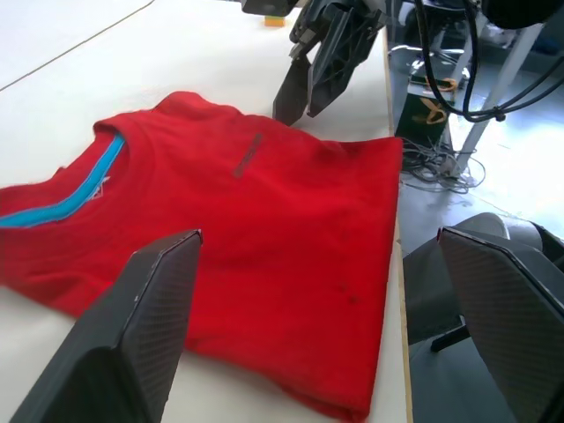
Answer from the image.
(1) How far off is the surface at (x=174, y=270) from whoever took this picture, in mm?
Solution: approximately 77 millimetres
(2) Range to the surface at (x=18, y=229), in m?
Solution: approximately 0.189 metres
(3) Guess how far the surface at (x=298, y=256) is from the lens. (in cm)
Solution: approximately 19.1 centimetres
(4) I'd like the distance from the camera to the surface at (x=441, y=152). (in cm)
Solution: approximately 132.3 centimetres
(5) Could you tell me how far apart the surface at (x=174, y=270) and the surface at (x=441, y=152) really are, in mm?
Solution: approximately 1422 millimetres
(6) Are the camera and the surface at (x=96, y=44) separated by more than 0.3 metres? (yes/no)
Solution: yes
